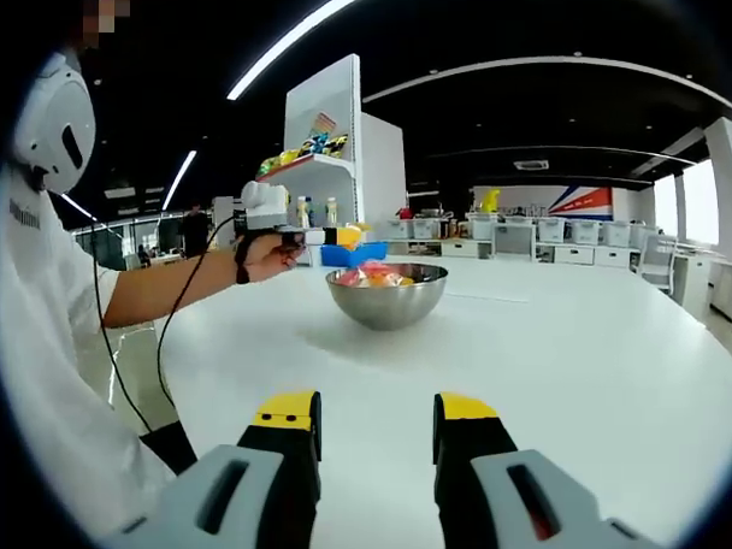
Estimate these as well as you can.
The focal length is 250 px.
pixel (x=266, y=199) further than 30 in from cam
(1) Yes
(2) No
2
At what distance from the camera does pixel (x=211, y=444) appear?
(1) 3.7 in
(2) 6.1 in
2
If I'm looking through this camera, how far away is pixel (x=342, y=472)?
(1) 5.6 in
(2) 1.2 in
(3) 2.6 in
1
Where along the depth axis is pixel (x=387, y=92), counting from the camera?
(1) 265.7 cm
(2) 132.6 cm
1
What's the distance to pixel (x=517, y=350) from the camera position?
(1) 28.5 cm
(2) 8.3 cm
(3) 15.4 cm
1
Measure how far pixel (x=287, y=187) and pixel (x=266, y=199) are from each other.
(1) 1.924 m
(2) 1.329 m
2
